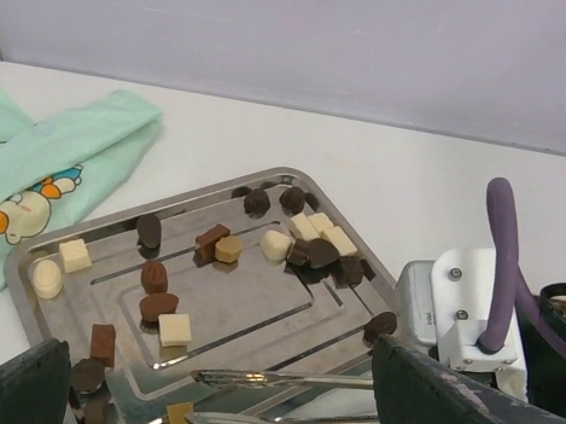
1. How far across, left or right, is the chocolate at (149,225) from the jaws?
left 0.074 meters
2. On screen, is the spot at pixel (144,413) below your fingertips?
yes
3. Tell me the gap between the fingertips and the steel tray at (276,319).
0.353 meters
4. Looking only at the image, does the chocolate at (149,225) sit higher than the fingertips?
yes
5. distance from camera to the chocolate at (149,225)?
0.525 meters
